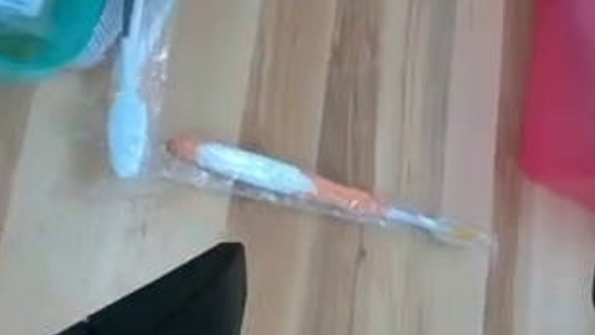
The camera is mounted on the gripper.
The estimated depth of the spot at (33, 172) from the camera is 0.245 m.
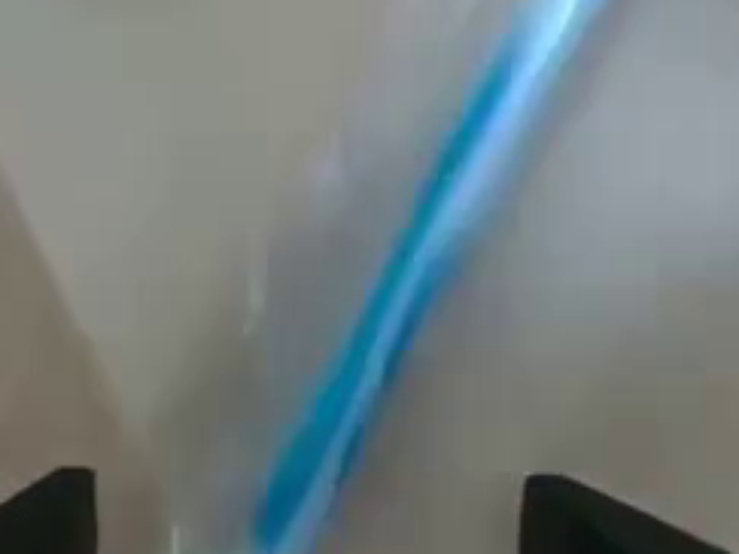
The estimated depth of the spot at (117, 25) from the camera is 0.119 m.
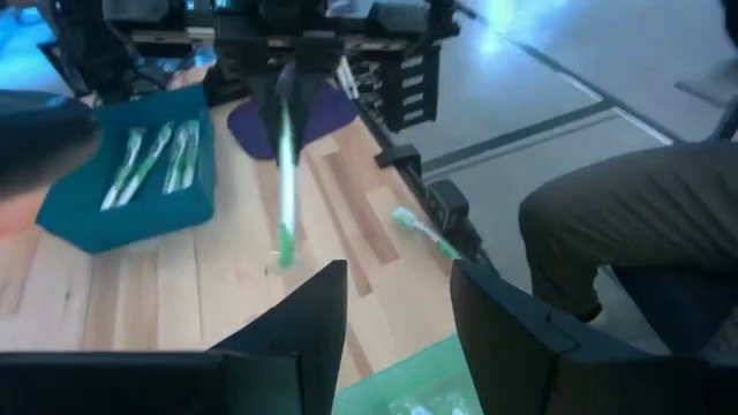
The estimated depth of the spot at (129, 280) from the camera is 0.433 m.
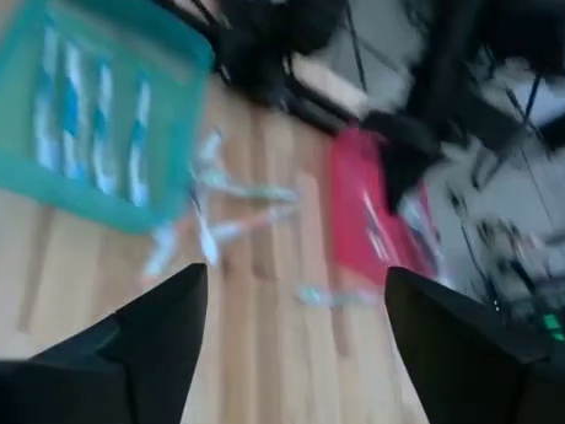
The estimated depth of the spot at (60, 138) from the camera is 0.362 m.
